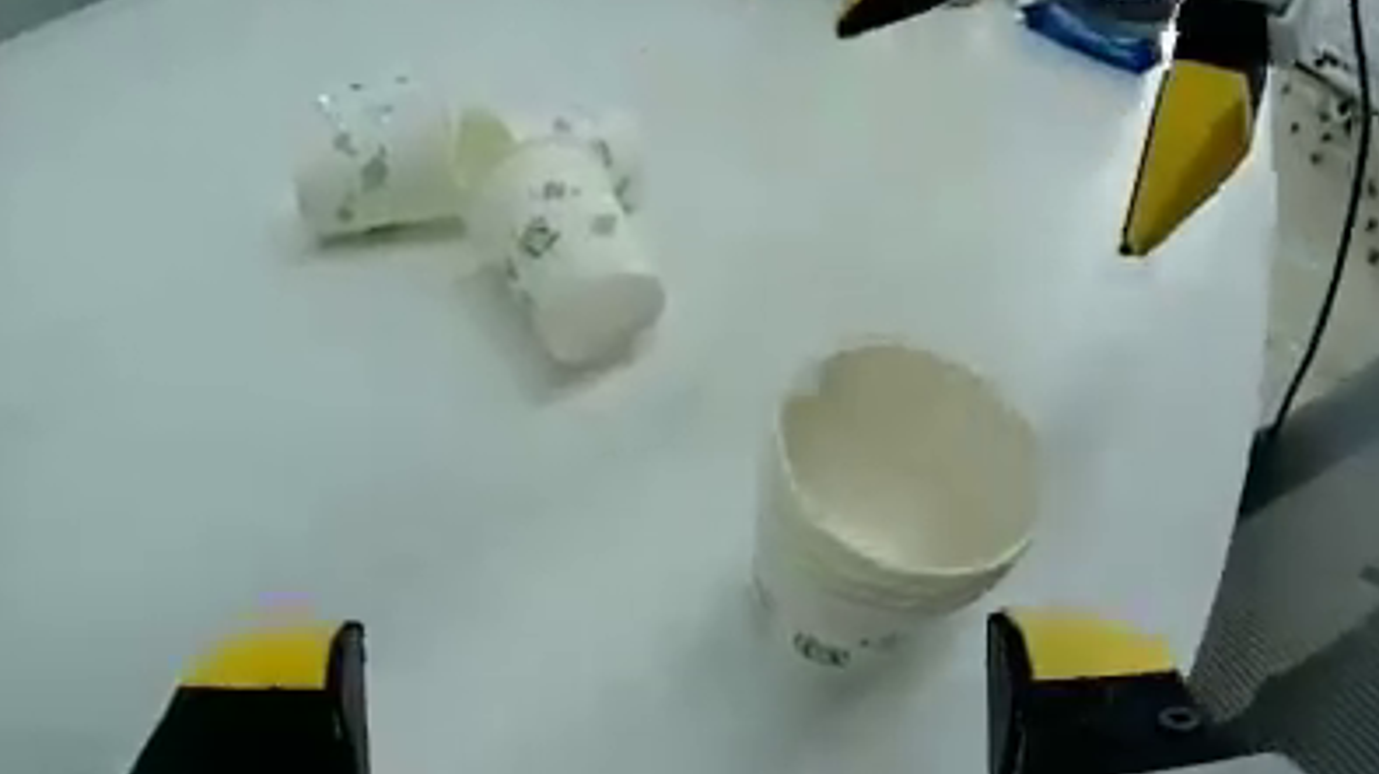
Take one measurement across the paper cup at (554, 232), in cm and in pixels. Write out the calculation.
True size ~ 6.3 cm
Edges: (490, 264), (619, 200)
Size in the image = sqrt((619 - 490)**2 + (264 - 200)**2) = 144 px
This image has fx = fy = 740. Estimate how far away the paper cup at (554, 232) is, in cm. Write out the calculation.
Depth = focal length * true size / size in the image = 740 * 6.3 / 144 = 32.4 cm
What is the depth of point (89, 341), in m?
0.301
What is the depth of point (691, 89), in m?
0.540
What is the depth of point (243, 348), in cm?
31.2
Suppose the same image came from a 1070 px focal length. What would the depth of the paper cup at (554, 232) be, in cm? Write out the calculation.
Depth = focal length * true size / size in the image = 1070 * 6.3 / 144 = 46.8 cm
